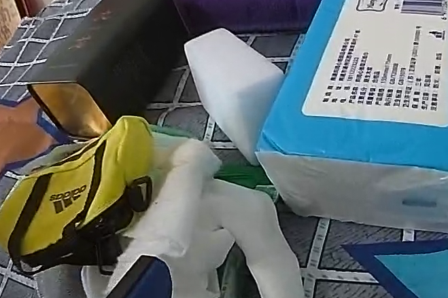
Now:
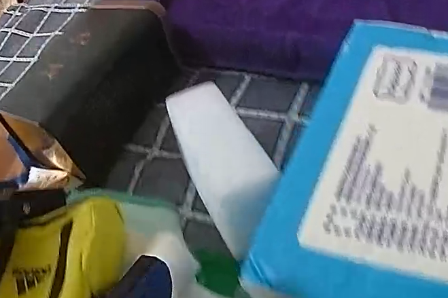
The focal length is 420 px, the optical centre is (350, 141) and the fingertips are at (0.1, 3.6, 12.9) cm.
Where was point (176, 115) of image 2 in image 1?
[193, 51]
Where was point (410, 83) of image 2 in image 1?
out of view
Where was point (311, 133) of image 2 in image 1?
[307, 41]
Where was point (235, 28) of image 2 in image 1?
out of view
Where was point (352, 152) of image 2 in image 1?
[342, 49]
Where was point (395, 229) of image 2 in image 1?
[383, 92]
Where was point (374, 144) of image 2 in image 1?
[359, 41]
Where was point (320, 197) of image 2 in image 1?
[318, 81]
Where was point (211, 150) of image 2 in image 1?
[225, 66]
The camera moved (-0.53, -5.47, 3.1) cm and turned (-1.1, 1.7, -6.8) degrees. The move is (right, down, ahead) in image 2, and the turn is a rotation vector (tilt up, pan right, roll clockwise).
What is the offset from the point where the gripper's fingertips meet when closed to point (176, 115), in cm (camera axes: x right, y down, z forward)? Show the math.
Same point in image 1: (193, 51)
Lens distortion: large, but it mostly cancels out here
Corrected for the turn = (193, 51) rotated by (1.1, -1.7, 6.8) degrees = (190, 22)
Shift in y = 22 - 115 = -93 px
Pixels from centre = 22 - 141 = -119 px
Depth = (focal length × move down - pixels from centre × move ahead) / shift = (420 × (-5.47) - (-119) × 3.1) / (-93) = (-2297.4 - (-368.9)) / (-93) = -1928.5 / (-93) = 20.7 cm
Right of the camera ≈ -9.2 cm
Down from the camera ≈ -1.4 cm
Offset = (right, down, depth) - fingertips = (-9.2, -1.4, 20.7) - (0.1, 3.6, 12.9) = (-9.3, -5.0, 7.8) cm
Between the fingers? no
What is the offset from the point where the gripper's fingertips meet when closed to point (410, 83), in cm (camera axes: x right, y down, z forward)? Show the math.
Same point in image 1: out of view, so can't triangulate
Estimated depth ≈ 19.5 cm
Right of the camera = (x - centre x) × depth / focal length = (410 - 350) × 19.5 / 420 = 2.8 cm
Down from the camera = (y - centre y) × depth / focal length = (83 - 141) × 19.5 / 420 = -2.7 cm
Offset = (right, down, depth) - fingertips = (2.8, -2.7, 19.5) - (0.1, 3.6, 12.9) = (2.7, -6.3, 6.6) cm
Between the fingers? no
